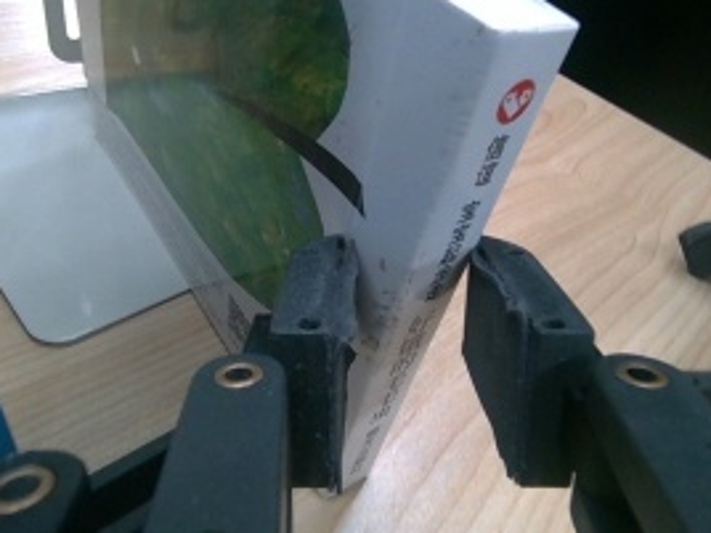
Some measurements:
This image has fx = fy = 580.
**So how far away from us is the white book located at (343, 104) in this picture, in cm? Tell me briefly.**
The estimated depth of the white book located at (343, 104) from the camera is 8.5cm.

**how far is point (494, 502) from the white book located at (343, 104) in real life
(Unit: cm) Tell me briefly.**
Going straight from the white book located at (343, 104) to point (494, 502) covers 13.0cm.

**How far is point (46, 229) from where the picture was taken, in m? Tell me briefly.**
In this image, the depth of point (46, 229) is roughly 0.196m.

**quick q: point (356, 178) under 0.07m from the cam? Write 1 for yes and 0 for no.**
0

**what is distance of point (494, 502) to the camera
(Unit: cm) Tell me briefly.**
Point (494, 502) lies at roughly 16.6cm from the camera.

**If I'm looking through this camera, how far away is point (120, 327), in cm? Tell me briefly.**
The estimated depth of point (120, 327) from the camera is 17.8cm.

